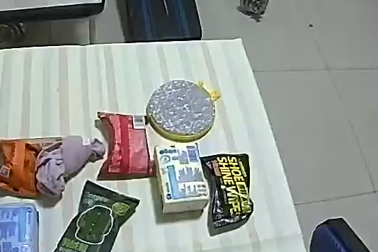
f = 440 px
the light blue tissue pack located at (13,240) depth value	52.3 cm
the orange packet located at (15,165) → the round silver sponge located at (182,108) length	27.2 cm
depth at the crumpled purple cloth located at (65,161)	60.0 cm
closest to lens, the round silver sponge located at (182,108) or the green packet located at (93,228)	the green packet
